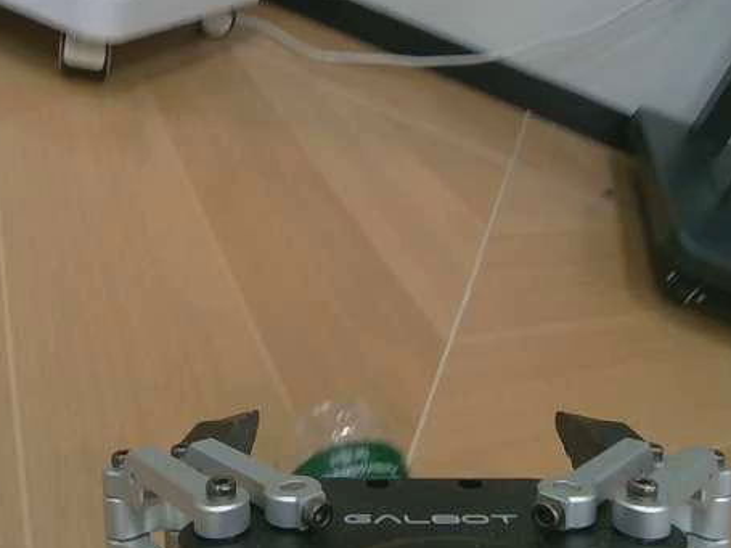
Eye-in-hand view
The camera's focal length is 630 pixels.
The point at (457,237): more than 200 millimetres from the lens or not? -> Yes
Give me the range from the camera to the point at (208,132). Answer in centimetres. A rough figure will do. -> 64
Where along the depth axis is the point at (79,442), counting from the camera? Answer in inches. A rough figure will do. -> 13
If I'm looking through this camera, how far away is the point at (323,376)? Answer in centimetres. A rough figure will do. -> 42
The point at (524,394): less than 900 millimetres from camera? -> Yes
